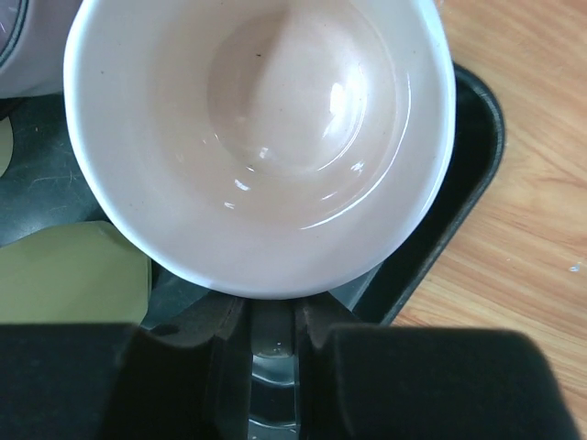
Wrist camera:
The nearer to the camera, of point (391,107) and point (90,155), is point (90,155).
From the lens, point (360,232) is about 9.9 centimetres away.
Along the camera's viewing axis, point (514,335) is 3.3 centimetres out.
